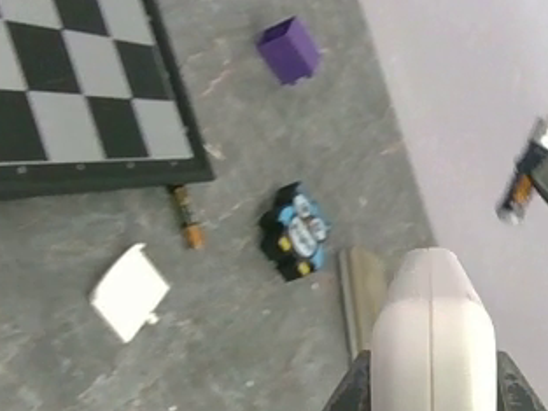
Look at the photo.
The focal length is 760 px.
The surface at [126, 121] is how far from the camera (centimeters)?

45.2 cm

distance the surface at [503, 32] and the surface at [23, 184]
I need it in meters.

0.595 m

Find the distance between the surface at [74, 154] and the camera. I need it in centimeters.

41.2 cm

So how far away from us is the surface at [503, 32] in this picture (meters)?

0.818 m

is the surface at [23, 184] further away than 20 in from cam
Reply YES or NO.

NO

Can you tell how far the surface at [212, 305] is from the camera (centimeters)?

49.1 cm

